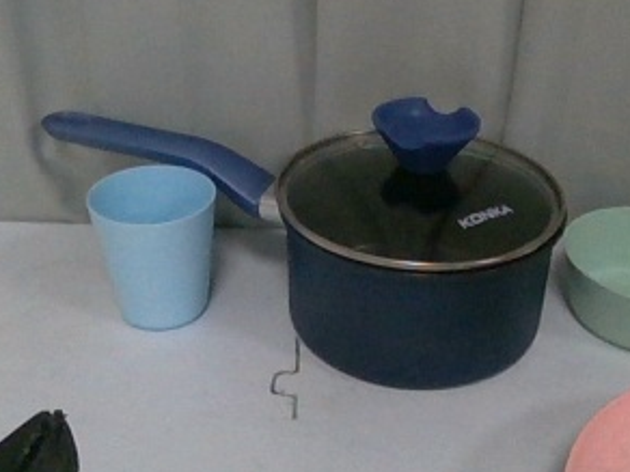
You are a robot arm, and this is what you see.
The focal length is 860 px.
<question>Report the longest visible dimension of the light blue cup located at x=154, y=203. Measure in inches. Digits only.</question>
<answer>4</answer>
